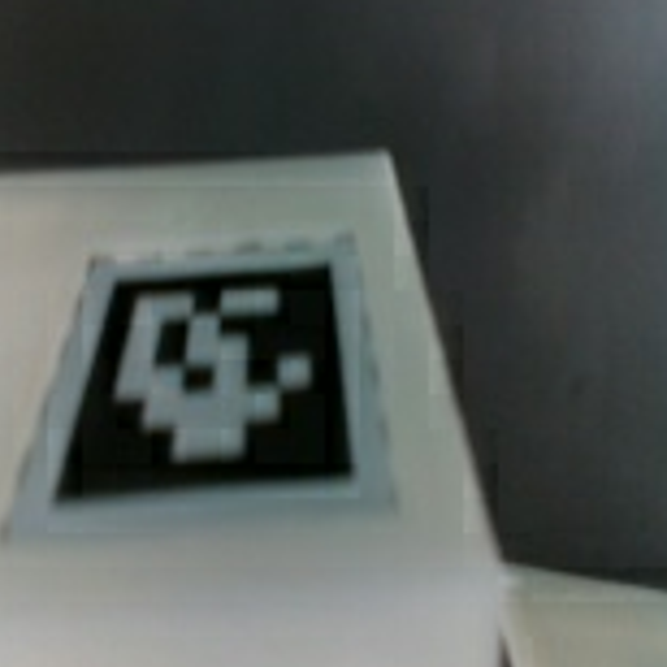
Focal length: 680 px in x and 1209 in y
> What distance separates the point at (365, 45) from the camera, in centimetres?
~14.2 centimetres
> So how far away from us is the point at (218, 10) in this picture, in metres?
~0.136 metres
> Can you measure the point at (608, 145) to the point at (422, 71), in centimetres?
~4.4 centimetres
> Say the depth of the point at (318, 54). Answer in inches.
~5.6 inches
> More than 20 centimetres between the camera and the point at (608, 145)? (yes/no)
No
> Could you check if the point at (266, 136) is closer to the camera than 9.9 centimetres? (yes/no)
No
